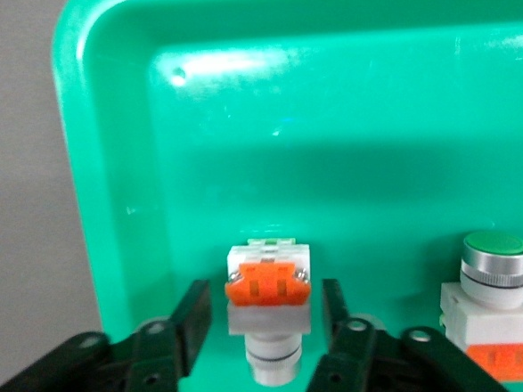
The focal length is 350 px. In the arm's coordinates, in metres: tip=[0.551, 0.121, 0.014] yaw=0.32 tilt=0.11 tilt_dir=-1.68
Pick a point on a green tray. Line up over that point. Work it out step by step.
Green tray: pixel (371, 113)
Spot straight below the gripper: (266, 312)
Offset right in the picture ≈ 0.049 m
Offset up in the picture ≈ 0.092 m
Picture right, in the arm's axes = (cos(yaw), sin(yaw)) = (cos(0.32), sin(0.32)) = (0.949, 0.315)
Picture up, in the arm's axes = (-sin(yaw), cos(yaw)) = (-0.315, 0.949)
Move = offset right * picture right + offset up * picture up = 0.049 * (0.949, 0.315) + 0.092 * (-0.315, 0.949) = (0.018, 0.103) m
New position = tip + move = (0.551, 0.121) + (0.018, 0.103) = (0.569, 0.224) m
Length of the move = sqrt(0.018^2 + 0.103^2) = 0.105 m
Lined up to begin with (within 0.02 m)? 0.105 >= 0.02, so no
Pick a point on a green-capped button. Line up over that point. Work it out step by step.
Green-capped button: pixel (494, 242)
Spot straight below the gripper: (266, 312)
Offset right in the picture ≈ 0.106 m
Offset up in the picture ≈ 0.032 m
Picture right, in the arm's axes = (cos(yaw), sin(yaw)) = (cos(0.32), sin(0.32)) = (0.949, 0.315)
Picture up, in the arm's axes = (-sin(yaw), cos(yaw)) = (-0.315, 0.949)
Move = offset right * picture right + offset up * picture up = 0.106 * (0.949, 0.315) + 0.032 * (-0.315, 0.949) = (0.091, 0.064) m
New position = tip + move = (0.551, 0.121) + (0.091, 0.064) = (0.642, 0.185) m
Length of the move = sqrt(0.091^2 + 0.064^2) = 0.111 m
Lined up to begin with (within 0.02 m)? 0.111 >= 0.02, so no
